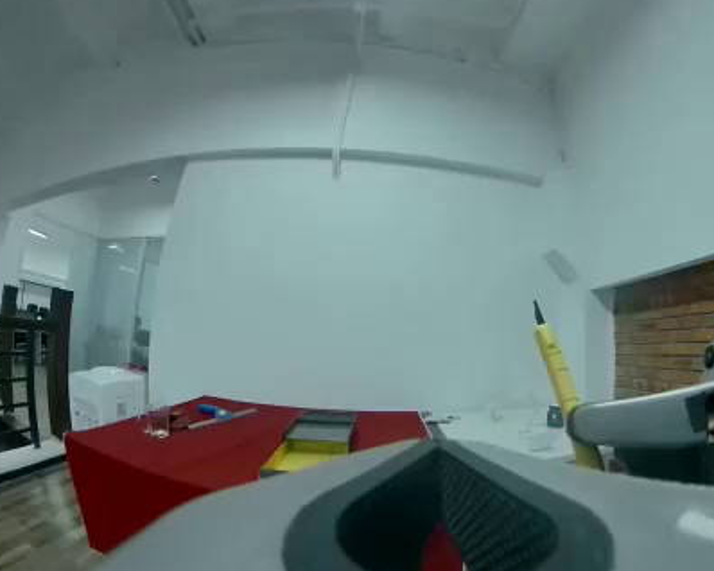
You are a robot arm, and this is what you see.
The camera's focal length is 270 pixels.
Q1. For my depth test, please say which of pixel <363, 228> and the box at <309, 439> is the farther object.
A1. pixel <363, 228>

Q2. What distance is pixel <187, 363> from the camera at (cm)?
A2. roughly 141 cm

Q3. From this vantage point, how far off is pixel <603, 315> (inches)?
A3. roughly 42 in

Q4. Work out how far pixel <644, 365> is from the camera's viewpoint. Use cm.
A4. roughly 78 cm

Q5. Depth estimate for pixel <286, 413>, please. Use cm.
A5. roughly 117 cm

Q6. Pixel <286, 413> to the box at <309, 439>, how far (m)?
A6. roughly 0.45 m

